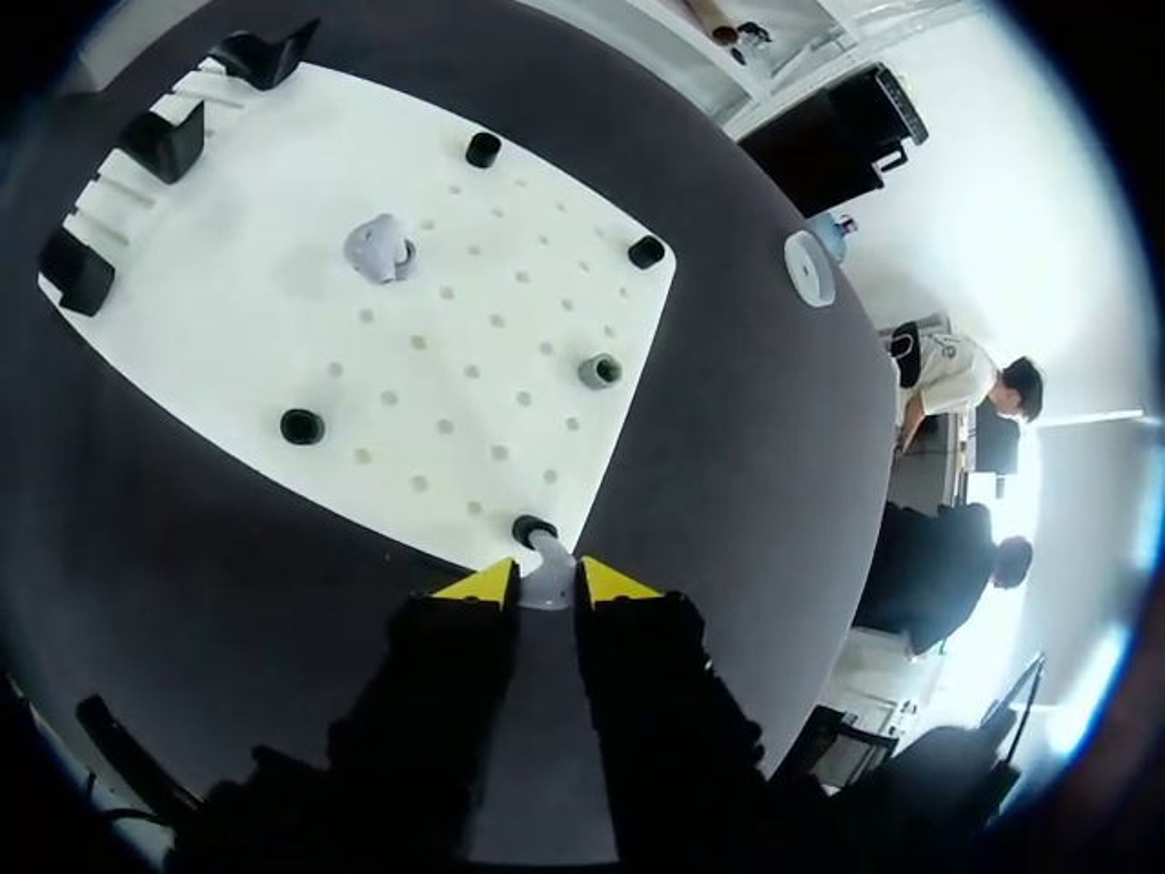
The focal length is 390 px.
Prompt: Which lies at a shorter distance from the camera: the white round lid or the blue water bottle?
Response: white round lid

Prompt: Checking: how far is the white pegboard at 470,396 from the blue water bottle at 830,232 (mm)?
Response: 1638

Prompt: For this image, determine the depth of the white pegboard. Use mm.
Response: 123

